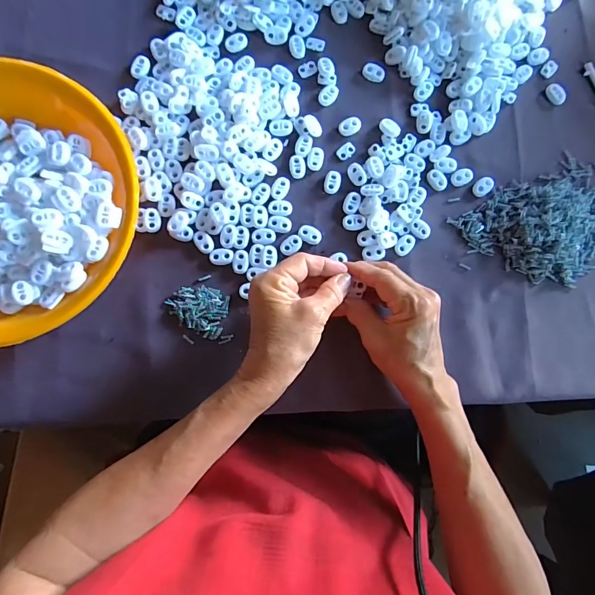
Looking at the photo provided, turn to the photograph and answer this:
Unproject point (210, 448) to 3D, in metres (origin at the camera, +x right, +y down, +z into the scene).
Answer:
(-0.063, 0.111, 0.287)

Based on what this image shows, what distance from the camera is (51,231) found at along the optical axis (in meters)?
0.34

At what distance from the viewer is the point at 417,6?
383mm

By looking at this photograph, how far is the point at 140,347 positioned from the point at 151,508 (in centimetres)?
14.2

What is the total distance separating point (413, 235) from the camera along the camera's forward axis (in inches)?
14.76

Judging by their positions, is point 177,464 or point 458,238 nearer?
point 177,464

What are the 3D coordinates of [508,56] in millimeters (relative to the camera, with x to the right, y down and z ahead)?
(220, -250, 393)

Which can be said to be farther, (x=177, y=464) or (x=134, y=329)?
(x=134, y=329)

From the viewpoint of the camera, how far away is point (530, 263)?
370 mm

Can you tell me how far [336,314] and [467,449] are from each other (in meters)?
0.15

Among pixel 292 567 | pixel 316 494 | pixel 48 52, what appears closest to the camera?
pixel 292 567

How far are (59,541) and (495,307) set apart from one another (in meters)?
0.40

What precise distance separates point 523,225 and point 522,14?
0.23 meters

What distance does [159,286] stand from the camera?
37.3 centimetres

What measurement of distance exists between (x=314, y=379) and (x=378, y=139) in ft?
0.81

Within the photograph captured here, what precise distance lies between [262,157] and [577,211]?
0.31 m

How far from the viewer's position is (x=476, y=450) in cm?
30.4

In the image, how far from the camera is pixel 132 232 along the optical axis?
0.34 meters

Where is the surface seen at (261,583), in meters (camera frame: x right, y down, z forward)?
(-0.022, 0.182, 0.246)

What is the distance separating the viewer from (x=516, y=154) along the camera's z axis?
1.279 ft

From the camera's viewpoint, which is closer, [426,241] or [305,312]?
[305,312]

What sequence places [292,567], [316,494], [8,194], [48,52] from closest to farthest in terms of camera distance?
[292,567] < [316,494] < [8,194] < [48,52]

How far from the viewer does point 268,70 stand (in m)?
0.39
